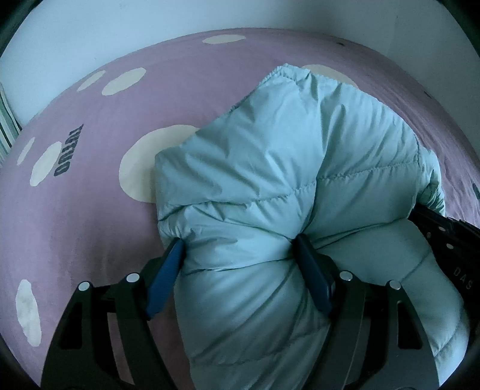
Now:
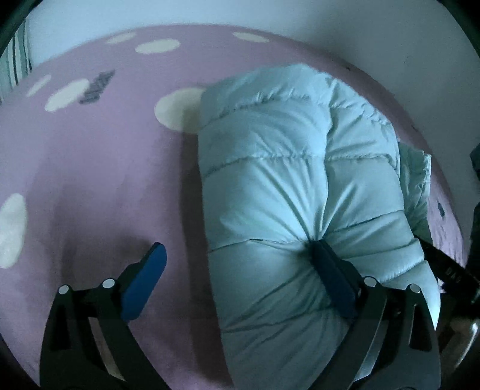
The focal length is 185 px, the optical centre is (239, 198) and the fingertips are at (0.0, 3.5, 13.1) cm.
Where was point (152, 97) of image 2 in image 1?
[118, 153]
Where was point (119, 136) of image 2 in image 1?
[90, 214]
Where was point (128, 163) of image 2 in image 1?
[101, 240]
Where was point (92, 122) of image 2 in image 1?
[66, 197]
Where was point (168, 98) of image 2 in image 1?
[132, 154]
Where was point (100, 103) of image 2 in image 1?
[70, 171]
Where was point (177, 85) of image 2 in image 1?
[142, 131]
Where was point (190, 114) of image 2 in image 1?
[153, 175]
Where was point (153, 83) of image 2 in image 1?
[119, 133]
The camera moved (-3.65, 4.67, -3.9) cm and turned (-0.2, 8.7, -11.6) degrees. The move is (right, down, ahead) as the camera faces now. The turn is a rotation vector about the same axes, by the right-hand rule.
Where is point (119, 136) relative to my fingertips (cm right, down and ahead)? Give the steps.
In image 1: (90, 214)
Lens distortion: too large to triangulate
Depth: about 15.2 cm
Right of the camera: about -12.4 cm
Down from the camera: about -6.4 cm
Offset = (right, down, depth) - fingertips = (-12.4, -6.4, 15.2) - (0.0, 3.5, 13.1) = (-12.4, -9.9, 2.1) cm
Would the fingertips close on that exact spot? no
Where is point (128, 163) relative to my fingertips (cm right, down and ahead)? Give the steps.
In image 1: (101, 240)
Lens distortion: too large to triangulate
Depth: about 14.4 cm
Right of the camera: about -10.2 cm
Down from the camera: about -3.3 cm
Offset = (right, down, depth) - fingertips = (-10.2, -3.3, 14.4) - (0.0, 3.5, 13.1) = (-10.2, -6.8, 1.3) cm
Would the fingertips close on that exact spot? no
